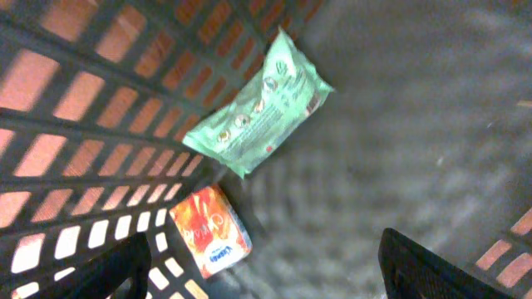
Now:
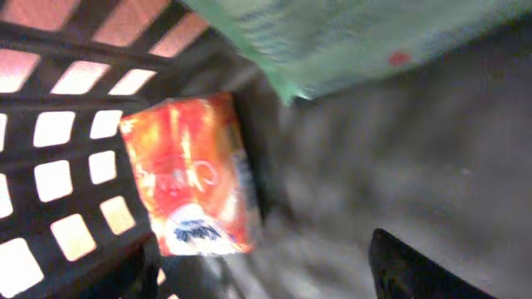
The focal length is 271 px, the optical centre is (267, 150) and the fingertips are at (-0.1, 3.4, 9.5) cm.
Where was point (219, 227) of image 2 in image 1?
[231, 244]
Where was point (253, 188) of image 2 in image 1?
[240, 221]
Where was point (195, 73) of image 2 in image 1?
[198, 179]
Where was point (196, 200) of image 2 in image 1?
[216, 236]
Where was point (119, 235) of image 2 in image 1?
[178, 277]
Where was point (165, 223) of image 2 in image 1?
[203, 255]
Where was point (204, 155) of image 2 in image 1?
[214, 211]
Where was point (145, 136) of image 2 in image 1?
[184, 213]
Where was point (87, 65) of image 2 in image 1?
[160, 186]
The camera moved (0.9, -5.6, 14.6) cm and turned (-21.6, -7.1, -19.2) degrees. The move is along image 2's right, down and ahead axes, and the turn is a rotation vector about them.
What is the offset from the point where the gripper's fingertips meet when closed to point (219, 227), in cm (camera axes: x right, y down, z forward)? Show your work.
Same point in image 1: (231, 244)
Lens distortion: small
With the camera's turn undone = (231, 244) rotated by (21.6, 7.1, 19.2) degrees = (255, 129)
Disparity in y = 129 - 227 = -98 px
Pixels from centre = 129 - 150 = -21 px
Depth = (focal length * move down - pixels from centre * move ahead) / disparity = (271 * (-5.6) - (-21) * 14.6) / (-98) = (-1517.6 - (-306.6)) / (-98) = -1211 / (-98) = 12.4 cm
Right of the camera = (x - centre x) * depth / focal length = (219 - 267) * 12.4 / 271 = -2.2 cm
Down from the camera = (y - centre y) * depth / focal length = (227 - 150) * 12.4 / 271 = 3.5 cm
Offset = (right, down, depth) - fingertips = (-2.2, 3.5, 12.4) - (-0.1, 3.4, 9.5) = (-2.1, 0.1, 2.9) cm
Between the fingers? no
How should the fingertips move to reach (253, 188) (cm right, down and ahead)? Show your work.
Same point in image 1: (240, 221)
Lens distortion: small
With the camera's turn undone = (240, 221) rotated by (21.6, 7.1, 19.2) degrees = (269, 112)
Disparity in y = 112 - 188 = -76 px
Pixels from centre = 112 - 150 = -38 px
Depth = (focal length * move down - pixels from centre * move ahead) / disparity = (271 * (-5.6) - (-38) * 14.6) / (-76) = (-1517.6 - (-554.8)) / (-76) = -962.8 / (-76) = 12.7 cm
Right of the camera = (x - centre x) * depth / focal length = (253 - 267) * 12.7 / 271 = -0.7 cm
Down from the camera = (y - centre y) * depth / focal length = (188 - 150) * 12.7 / 271 = 1.8 cm
Offset = (right, down, depth) - fingertips = (-0.7, 1.8, 12.7) - (-0.1, 3.4, 9.5) = (-0.6, -1.6, 3.2) cm
Between the fingers? no
